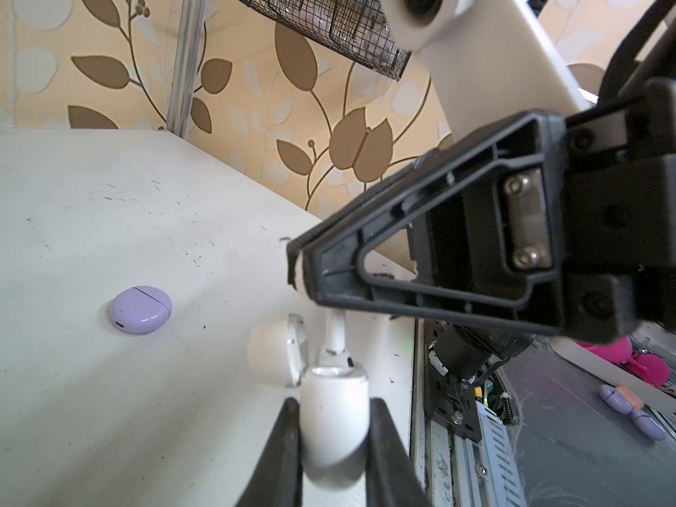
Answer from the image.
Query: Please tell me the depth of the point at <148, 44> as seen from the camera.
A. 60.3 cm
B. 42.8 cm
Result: A
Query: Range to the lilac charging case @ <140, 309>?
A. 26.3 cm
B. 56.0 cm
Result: A
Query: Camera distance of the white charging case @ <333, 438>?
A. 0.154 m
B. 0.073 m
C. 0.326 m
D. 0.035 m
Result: B
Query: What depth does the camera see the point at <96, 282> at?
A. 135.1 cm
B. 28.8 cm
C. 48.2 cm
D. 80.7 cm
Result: B
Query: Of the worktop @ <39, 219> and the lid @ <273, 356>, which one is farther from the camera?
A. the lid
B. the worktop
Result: B
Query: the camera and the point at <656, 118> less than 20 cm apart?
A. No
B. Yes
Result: B
